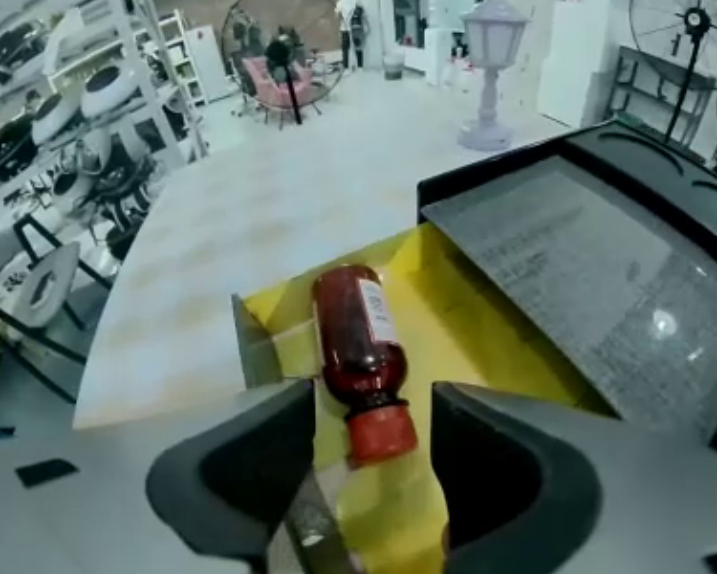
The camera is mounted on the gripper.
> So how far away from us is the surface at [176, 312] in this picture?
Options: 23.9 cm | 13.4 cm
23.9 cm
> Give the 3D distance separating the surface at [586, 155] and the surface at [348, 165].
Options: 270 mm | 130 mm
270 mm
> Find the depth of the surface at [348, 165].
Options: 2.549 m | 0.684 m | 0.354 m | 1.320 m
0.354 m
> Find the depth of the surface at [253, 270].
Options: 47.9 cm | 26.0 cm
26.0 cm
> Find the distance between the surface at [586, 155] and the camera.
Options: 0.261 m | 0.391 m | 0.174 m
0.174 m
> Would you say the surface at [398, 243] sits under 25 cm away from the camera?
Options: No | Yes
Yes
